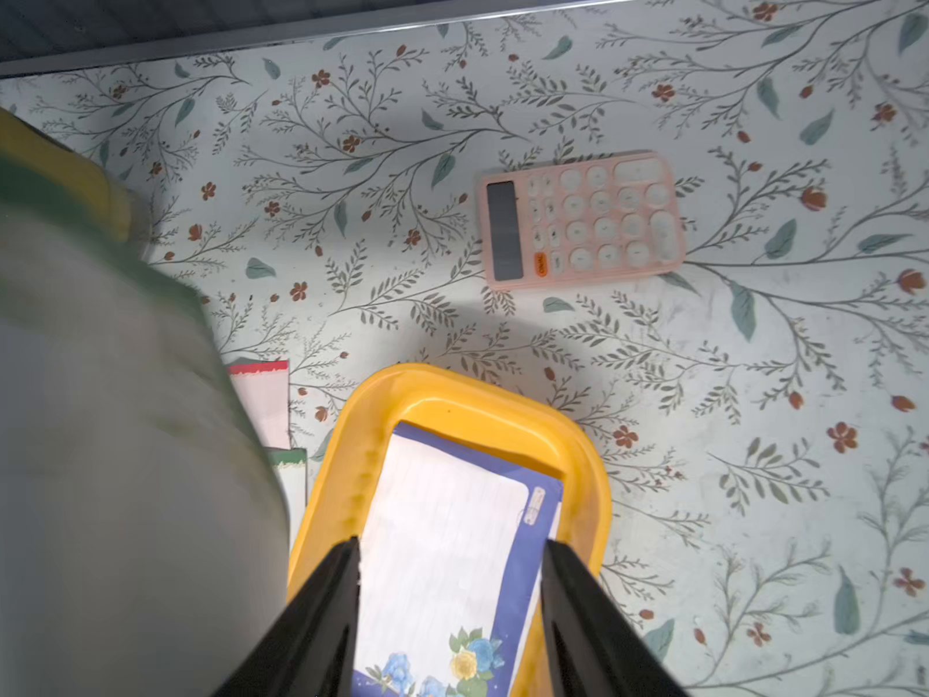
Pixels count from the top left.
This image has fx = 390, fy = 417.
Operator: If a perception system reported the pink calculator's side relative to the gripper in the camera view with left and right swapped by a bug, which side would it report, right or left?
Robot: left
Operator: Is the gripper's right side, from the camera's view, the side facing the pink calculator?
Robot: yes
